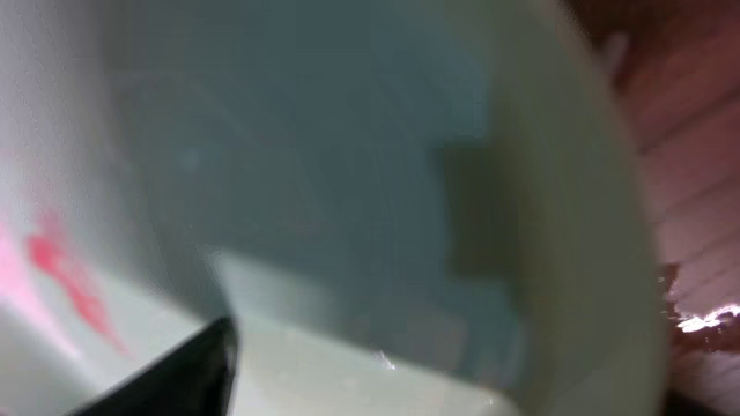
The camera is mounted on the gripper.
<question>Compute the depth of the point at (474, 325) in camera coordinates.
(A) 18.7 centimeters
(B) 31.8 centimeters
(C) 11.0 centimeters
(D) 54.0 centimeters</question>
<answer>(C)</answer>
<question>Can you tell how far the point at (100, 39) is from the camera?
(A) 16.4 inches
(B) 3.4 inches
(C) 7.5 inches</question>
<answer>(B)</answer>
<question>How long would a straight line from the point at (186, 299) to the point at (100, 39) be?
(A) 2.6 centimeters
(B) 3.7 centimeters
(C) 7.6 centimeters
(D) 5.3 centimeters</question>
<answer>(C)</answer>
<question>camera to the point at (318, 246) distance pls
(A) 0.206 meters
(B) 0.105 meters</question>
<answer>(B)</answer>
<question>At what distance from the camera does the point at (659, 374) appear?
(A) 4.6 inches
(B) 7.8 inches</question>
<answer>(A)</answer>
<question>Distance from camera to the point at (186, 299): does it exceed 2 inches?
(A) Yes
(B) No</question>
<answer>(A)</answer>
